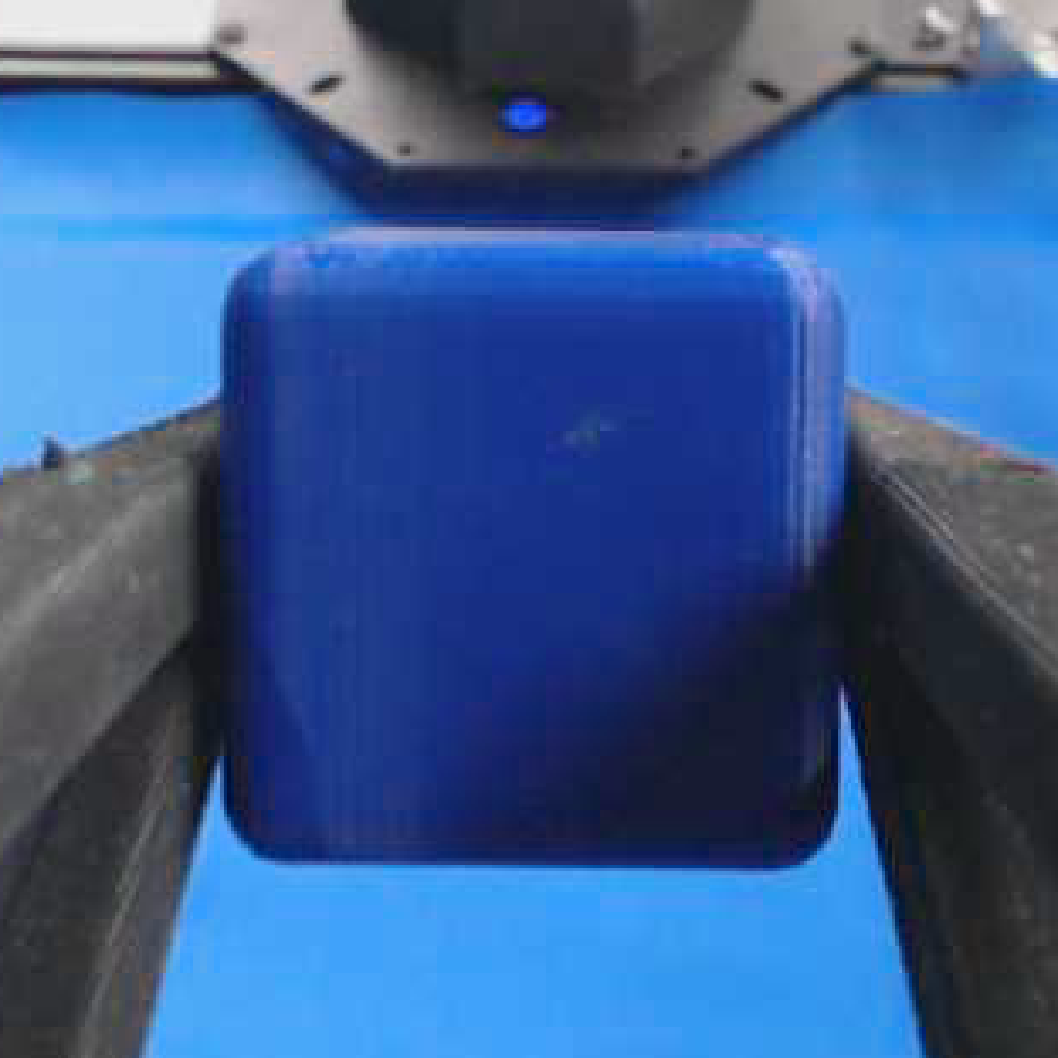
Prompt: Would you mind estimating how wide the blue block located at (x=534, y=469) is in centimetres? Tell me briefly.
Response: Approximately 4.0 cm.

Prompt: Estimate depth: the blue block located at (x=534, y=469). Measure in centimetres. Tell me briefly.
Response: Estimated at 14.3 cm.

